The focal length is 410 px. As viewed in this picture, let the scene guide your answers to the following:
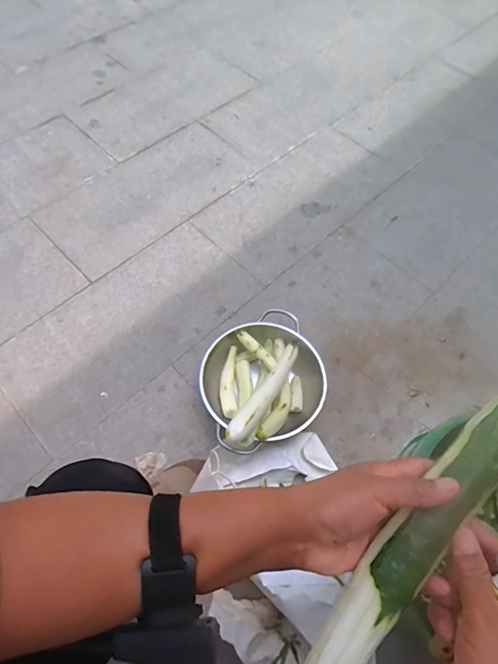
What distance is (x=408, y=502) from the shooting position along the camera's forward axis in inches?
11.29

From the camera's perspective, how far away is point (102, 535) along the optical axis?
26.9 centimetres

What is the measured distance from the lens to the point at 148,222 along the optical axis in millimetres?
1093

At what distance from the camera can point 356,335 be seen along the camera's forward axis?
92.5cm

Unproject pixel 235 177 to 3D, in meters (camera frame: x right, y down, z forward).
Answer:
(-0.038, -0.433, 1.151)

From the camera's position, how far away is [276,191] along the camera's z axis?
113.1cm

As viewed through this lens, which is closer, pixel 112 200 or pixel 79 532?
pixel 79 532

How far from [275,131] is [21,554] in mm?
1258

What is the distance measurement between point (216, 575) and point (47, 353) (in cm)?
75.8

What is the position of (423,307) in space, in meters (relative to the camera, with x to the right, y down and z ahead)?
(0.402, -0.055, 0.951)

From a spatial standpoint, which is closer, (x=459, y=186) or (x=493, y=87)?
(x=459, y=186)

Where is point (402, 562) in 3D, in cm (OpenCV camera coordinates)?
(10.6, 15.9, 28.5)

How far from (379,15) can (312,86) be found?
1.566 ft

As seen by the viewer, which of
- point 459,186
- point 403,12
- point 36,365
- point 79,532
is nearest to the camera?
point 79,532

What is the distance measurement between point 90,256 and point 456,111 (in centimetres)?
115.5

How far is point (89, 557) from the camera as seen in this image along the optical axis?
263 millimetres

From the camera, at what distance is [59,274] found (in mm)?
1009

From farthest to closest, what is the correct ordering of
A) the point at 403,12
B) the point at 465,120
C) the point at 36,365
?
1. the point at 403,12
2. the point at 465,120
3. the point at 36,365

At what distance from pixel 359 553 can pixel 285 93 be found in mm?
1355

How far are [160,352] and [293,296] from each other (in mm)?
331

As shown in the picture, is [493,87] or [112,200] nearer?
[112,200]

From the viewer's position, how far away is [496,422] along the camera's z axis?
31.0 centimetres

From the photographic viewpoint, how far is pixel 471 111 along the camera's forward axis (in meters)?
1.246
